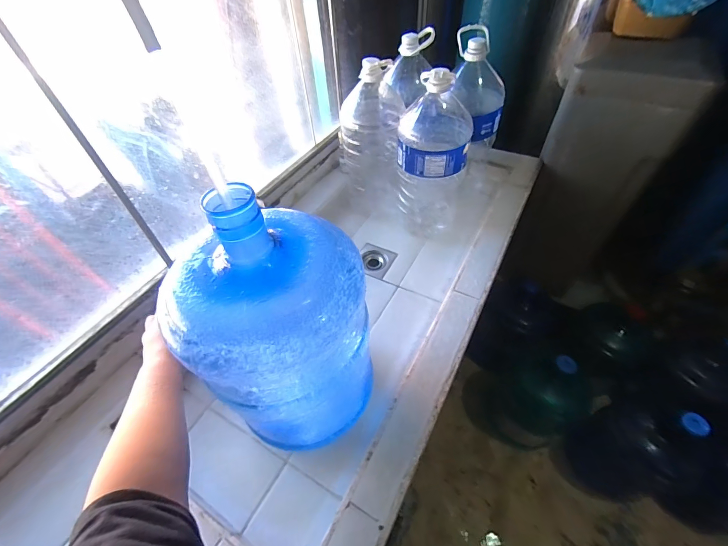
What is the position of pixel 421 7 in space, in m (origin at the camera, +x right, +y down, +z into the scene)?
(0.226, -1.036, 1.294)

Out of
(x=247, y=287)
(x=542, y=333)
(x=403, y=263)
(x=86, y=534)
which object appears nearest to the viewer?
(x=86, y=534)

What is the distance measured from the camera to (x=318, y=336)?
363mm

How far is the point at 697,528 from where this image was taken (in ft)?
3.522

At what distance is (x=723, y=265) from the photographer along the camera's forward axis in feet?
3.285

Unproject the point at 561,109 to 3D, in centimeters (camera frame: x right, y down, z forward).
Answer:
(55.0, -45.7, 92.6)

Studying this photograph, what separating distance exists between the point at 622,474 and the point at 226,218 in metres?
1.351

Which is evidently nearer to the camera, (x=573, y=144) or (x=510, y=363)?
(x=573, y=144)

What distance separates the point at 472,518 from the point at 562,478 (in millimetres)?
371

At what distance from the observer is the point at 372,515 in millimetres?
495

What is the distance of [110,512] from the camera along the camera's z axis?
253 mm

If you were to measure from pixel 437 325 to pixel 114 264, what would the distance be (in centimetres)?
64.2

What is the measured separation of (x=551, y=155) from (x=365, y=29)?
2.971 feet

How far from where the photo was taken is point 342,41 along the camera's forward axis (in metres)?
0.937

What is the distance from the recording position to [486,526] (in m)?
1.109

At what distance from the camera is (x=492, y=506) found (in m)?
1.155

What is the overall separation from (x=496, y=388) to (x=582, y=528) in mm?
492

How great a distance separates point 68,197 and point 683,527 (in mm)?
1885

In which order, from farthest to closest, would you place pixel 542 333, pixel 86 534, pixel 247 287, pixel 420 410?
pixel 542 333 → pixel 420 410 → pixel 247 287 → pixel 86 534

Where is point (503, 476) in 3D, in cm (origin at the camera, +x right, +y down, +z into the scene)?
(50.5, 73.6, 119.9)

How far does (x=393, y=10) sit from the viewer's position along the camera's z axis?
1304mm

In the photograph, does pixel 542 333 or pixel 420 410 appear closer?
pixel 420 410

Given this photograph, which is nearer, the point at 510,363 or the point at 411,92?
the point at 411,92
